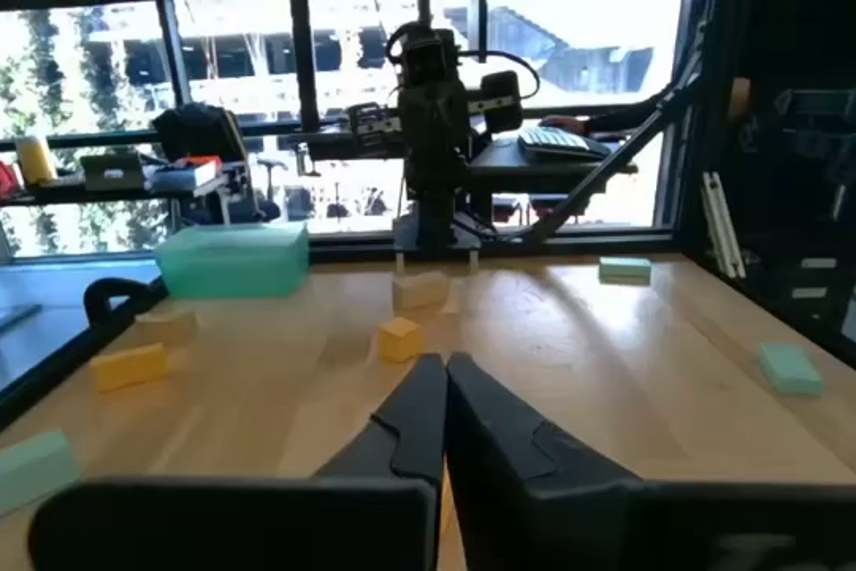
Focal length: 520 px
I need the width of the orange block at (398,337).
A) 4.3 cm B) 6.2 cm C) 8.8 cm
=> A) 4.3 cm
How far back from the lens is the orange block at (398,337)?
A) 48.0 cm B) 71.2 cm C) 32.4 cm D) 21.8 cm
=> A) 48.0 cm
